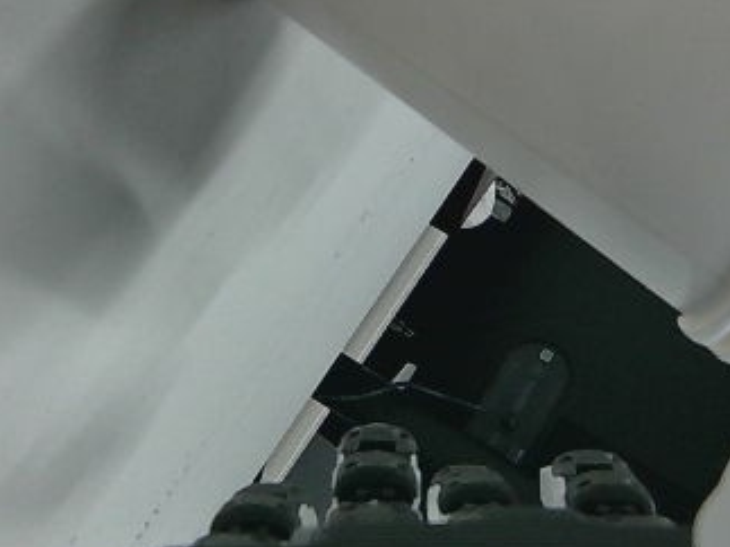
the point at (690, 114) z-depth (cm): 13
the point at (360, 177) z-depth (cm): 35
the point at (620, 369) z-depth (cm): 68
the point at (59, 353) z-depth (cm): 21
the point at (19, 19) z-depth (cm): 14
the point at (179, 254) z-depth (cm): 24
